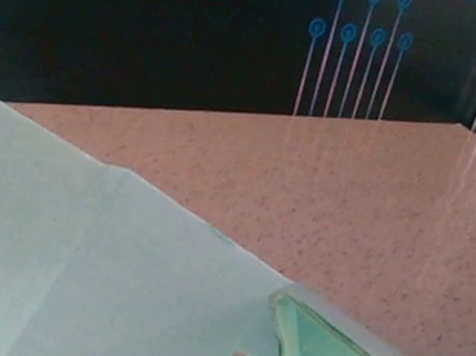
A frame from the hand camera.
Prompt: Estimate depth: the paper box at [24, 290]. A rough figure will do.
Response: 12 cm

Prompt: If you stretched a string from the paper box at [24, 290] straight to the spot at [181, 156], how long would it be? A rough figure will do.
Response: 32 cm

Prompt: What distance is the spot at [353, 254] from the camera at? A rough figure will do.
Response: 37 cm

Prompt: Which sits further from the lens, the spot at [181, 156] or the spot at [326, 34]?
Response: the spot at [326, 34]

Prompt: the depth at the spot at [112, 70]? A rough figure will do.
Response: 49 cm

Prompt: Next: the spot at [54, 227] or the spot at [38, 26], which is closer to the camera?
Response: the spot at [54, 227]

